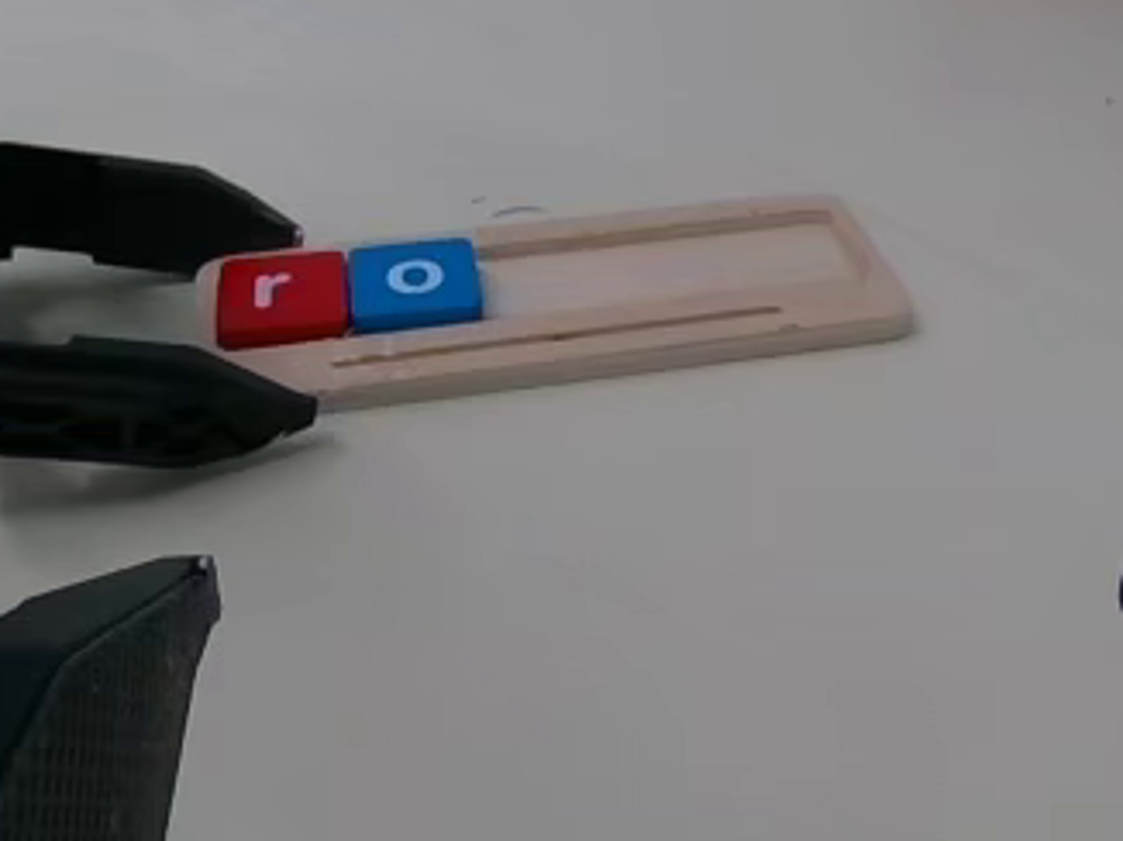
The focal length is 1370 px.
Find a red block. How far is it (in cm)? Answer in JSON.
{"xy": [273, 298], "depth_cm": 32.8}
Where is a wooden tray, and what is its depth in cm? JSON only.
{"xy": [728, 280], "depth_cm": 34.2}
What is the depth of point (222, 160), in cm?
38.9
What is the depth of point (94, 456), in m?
0.28
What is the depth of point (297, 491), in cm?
28.5
